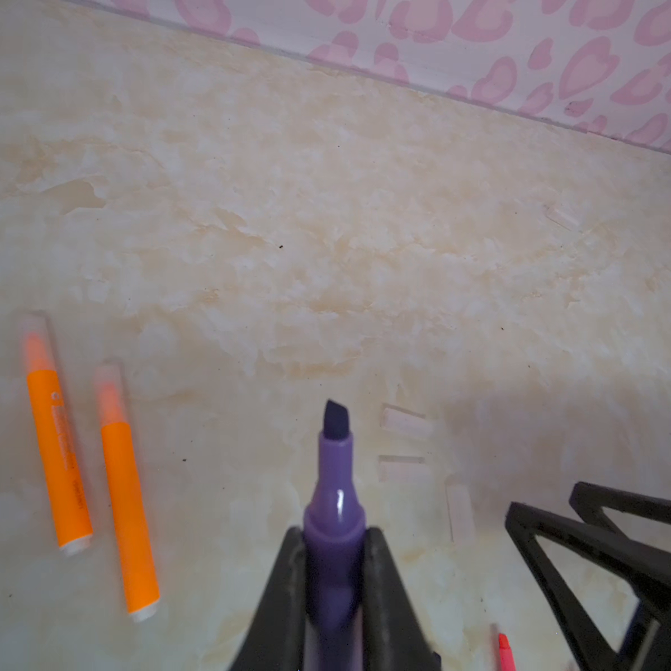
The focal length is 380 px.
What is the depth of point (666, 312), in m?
0.44
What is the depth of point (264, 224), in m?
0.32
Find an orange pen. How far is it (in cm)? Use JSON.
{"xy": [41, 373], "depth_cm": 22.2}
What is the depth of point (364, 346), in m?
0.30
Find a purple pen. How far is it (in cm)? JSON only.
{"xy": [332, 513], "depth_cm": 8.1}
